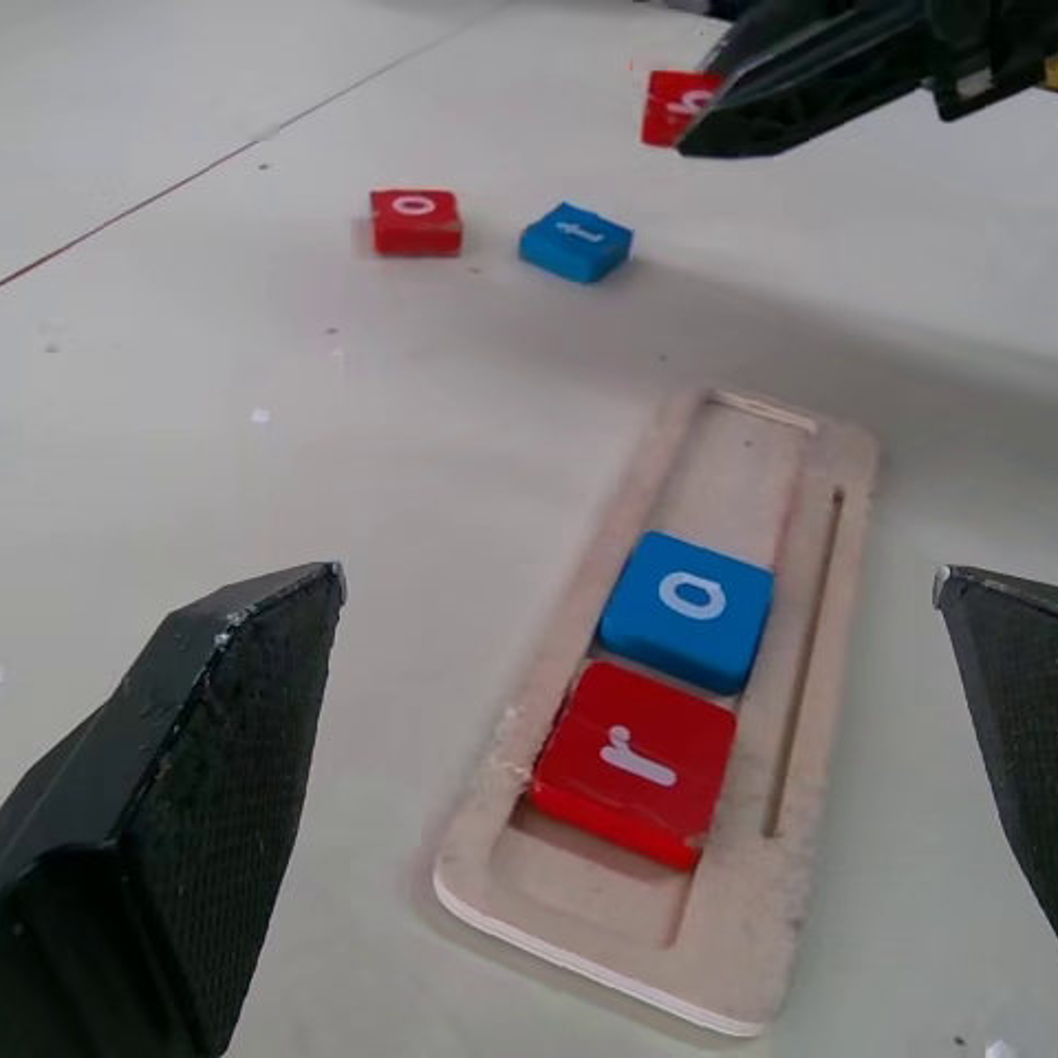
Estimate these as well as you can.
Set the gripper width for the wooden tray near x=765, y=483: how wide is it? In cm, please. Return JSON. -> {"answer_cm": 5.7}
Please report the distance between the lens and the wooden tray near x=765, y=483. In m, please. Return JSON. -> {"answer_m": 0.217}
